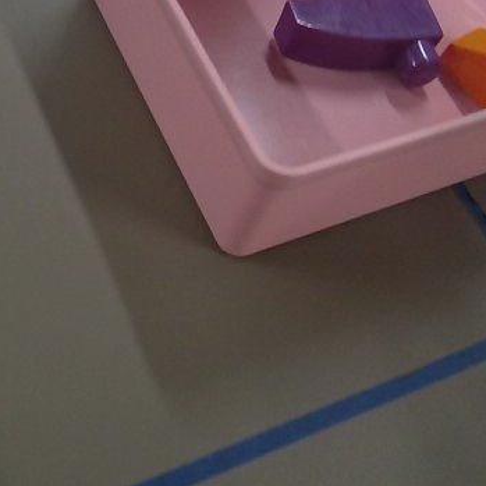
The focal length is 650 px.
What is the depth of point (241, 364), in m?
0.320
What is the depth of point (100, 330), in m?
0.318
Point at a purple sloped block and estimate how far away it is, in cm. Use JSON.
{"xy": [365, 32], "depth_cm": 39.4}
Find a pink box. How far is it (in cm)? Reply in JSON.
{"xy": [288, 148], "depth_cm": 38.6}
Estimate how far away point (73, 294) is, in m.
0.325
